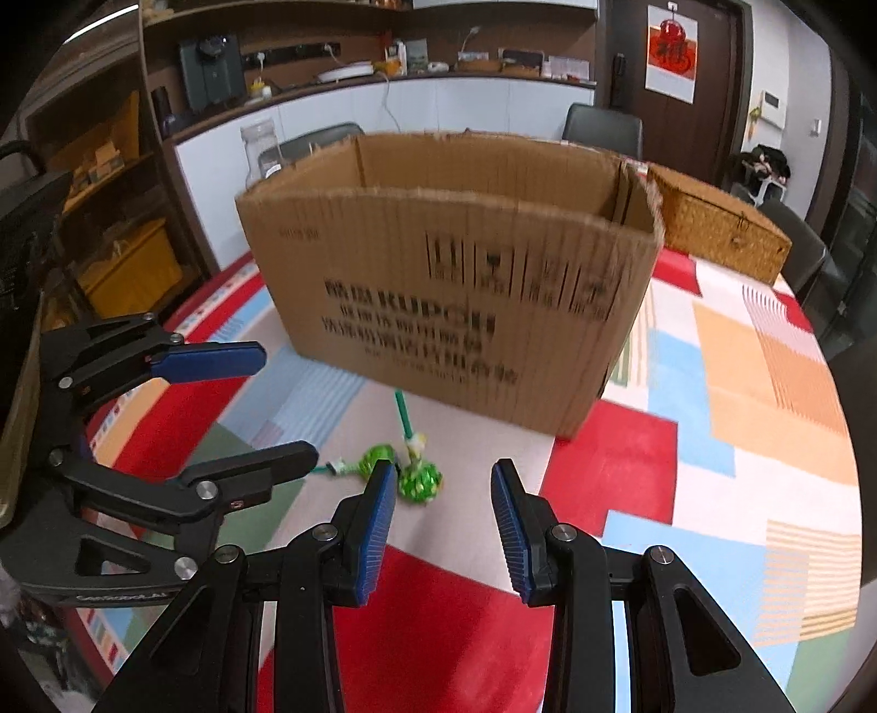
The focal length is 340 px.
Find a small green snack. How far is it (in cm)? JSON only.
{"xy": [421, 479], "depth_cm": 18.3}
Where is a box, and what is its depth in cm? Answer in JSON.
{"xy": [479, 273], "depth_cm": 13.9}
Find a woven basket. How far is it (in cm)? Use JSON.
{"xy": [707, 224], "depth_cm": 33.4}
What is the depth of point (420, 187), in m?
0.260
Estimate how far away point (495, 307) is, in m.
0.151
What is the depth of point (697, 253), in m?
0.375
